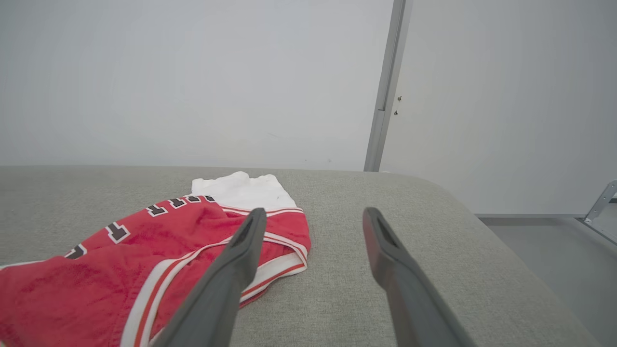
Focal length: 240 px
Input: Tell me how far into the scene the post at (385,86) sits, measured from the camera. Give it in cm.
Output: 63.2 centimeters
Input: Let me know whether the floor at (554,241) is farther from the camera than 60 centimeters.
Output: Yes
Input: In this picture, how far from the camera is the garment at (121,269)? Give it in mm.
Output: 171 millimeters
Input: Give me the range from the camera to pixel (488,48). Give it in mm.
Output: 614 millimeters
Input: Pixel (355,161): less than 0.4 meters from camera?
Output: No
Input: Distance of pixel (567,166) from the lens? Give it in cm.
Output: 80.6 centimeters
